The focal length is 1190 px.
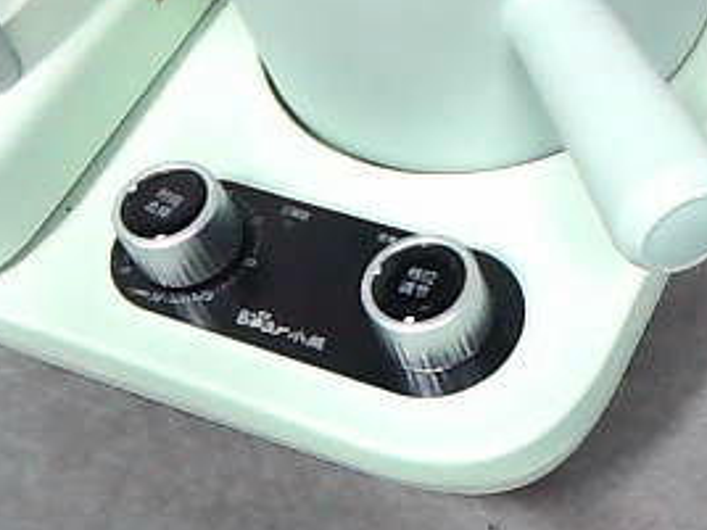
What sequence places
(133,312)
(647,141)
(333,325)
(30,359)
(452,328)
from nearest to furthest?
(647,141) → (452,328) → (333,325) → (133,312) → (30,359)

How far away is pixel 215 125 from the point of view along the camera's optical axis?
407 millimetres

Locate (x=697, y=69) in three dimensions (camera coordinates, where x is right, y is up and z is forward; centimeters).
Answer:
(10.7, 6.1, 36.6)

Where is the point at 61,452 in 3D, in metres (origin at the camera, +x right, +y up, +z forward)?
(-0.097, -0.064, 0.413)

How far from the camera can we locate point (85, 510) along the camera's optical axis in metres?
0.396

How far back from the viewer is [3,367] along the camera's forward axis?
442 millimetres

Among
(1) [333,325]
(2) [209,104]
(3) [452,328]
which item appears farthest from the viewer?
(2) [209,104]

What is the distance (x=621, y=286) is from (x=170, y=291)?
0.134 m

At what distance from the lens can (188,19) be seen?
428mm

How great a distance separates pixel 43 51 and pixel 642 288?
0.661ft

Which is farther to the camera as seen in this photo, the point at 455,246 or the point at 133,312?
the point at 133,312

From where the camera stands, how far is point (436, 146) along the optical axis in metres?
0.358

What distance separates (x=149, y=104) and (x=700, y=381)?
0.206m

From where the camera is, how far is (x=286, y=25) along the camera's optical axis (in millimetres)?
346

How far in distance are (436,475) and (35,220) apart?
0.157 meters

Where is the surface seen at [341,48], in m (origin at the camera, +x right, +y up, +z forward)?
(-0.003, 0.059, 0.337)

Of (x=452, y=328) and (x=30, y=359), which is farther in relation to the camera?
(x=30, y=359)

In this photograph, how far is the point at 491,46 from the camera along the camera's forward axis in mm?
321

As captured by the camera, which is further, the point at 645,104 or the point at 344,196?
the point at 344,196

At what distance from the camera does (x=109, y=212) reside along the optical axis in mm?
394

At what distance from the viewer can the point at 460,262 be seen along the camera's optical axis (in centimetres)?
32.4

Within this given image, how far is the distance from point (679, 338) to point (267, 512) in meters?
0.143

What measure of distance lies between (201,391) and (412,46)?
11.5 cm
